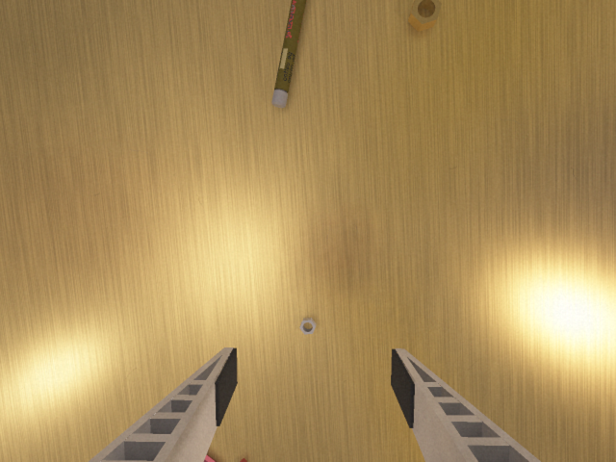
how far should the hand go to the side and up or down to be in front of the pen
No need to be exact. 1 in left and 6 in up
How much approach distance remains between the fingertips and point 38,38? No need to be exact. Around 4 in
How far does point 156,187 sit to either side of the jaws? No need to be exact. 4 in left
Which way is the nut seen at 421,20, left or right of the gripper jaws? Right
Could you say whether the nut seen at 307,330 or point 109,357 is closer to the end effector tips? The nut seen at 307,330
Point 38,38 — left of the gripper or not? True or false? True
